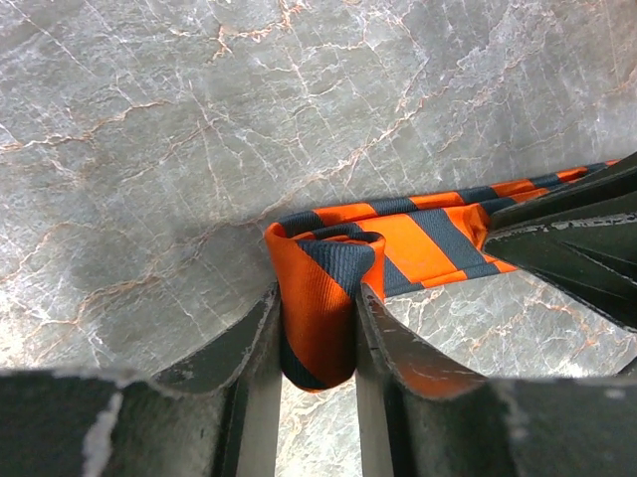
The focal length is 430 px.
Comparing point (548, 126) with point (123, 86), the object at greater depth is point (548, 126).
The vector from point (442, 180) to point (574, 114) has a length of 129 mm.
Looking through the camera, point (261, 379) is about 83 mm away.
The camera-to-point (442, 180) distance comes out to 226 mm.
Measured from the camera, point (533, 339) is 270 mm away.
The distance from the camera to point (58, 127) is 142 mm.
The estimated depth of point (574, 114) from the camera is 281 mm.
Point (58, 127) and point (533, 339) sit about 276 mm from each other.
